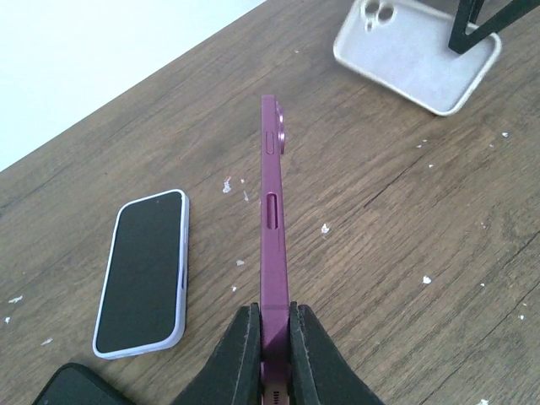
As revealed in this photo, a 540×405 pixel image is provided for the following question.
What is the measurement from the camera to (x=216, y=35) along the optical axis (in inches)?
20.59

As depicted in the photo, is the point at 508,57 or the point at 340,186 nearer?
the point at 340,186

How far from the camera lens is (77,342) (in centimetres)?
27.7

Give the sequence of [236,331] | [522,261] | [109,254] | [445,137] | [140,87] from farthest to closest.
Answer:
1. [140,87]
2. [109,254]
3. [445,137]
4. [522,261]
5. [236,331]

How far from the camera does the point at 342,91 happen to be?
1.212ft

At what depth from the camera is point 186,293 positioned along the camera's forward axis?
0.905 ft

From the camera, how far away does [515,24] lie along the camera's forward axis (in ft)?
1.175

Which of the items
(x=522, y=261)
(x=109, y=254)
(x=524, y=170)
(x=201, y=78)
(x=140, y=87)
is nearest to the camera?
(x=522, y=261)

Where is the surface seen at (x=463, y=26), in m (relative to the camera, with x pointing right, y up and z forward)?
(0.160, 0.150, 0.274)

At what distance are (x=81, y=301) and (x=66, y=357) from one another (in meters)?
0.047

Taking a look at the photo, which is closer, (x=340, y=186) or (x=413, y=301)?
(x=413, y=301)

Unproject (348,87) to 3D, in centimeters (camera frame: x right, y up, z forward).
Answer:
(8.4, 13.3, 37.1)

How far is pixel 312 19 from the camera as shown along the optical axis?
0.474 metres

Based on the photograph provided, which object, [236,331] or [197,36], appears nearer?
[236,331]

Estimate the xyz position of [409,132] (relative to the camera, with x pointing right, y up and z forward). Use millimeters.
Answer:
(130, 70, 313)

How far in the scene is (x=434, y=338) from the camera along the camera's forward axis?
0.697 feet

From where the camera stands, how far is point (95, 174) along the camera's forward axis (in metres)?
0.401

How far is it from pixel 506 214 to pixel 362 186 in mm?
110

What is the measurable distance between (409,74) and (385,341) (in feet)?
0.816

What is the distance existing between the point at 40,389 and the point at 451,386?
30.4 centimetres

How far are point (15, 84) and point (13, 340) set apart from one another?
0.314 m

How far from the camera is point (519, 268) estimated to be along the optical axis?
223 mm

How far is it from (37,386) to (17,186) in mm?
277
